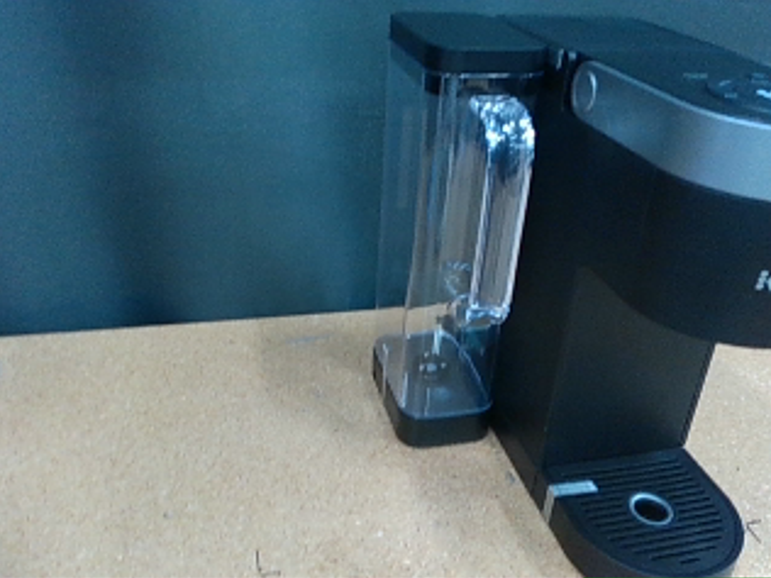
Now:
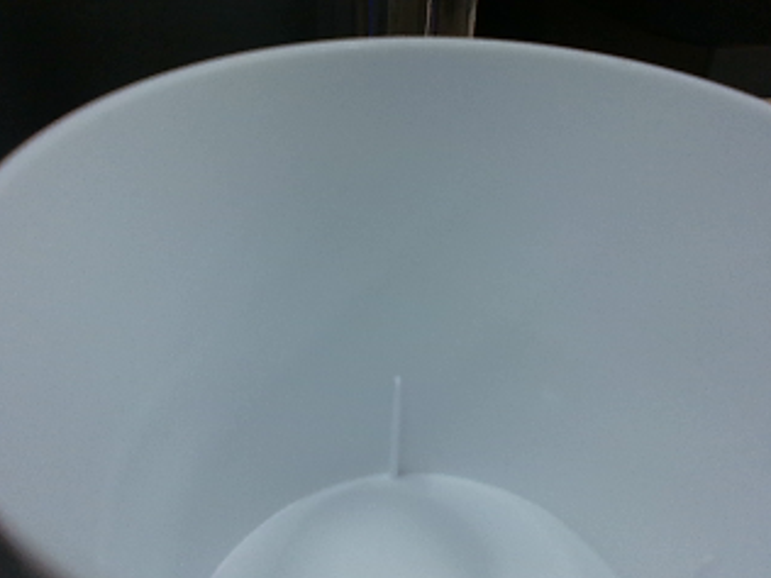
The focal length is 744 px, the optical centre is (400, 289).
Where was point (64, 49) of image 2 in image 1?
[158, 233]
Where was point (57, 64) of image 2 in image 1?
[150, 244]
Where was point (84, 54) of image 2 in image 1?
[174, 237]
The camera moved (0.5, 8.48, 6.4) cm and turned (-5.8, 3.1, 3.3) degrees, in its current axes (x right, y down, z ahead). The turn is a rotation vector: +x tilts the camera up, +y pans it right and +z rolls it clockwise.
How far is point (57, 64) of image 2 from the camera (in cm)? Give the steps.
Same point in image 1: (150, 244)
Lens distortion: small
Without the rotation = (150, 244) rotated by (5.8, -3.1, -3.3) degrees = (97, 182)
Disparity in y = 182 - 64 = 118 px
Pixels from centre = 182 - 289 = -107 px
Depth = (focal length * move down - pixels from centre * move ahead) / disparity = (744 * 8.48 - (-107) * 6.4) / 118 = (6309.12 - (-684.8)) / 118 = 6993.92 / 118 = 59.3 cm
